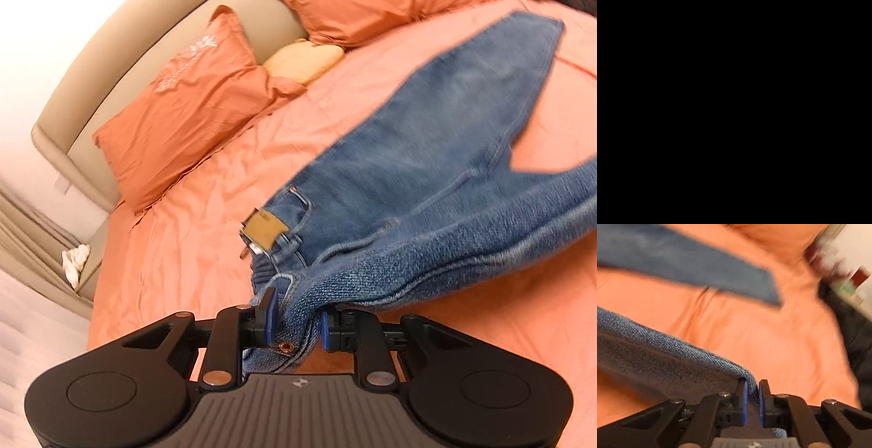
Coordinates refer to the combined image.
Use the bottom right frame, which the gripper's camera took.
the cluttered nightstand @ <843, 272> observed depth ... 92.0cm.
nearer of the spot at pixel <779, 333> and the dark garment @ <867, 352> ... The spot at pixel <779, 333>.
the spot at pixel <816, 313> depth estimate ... 77.4cm.
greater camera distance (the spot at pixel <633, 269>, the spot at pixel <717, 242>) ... The spot at pixel <717, 242>.
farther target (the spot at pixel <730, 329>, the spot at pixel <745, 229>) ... The spot at pixel <745, 229>.
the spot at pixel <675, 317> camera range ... 46.8cm.
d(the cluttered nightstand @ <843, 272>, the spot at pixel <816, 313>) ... 33.9cm.
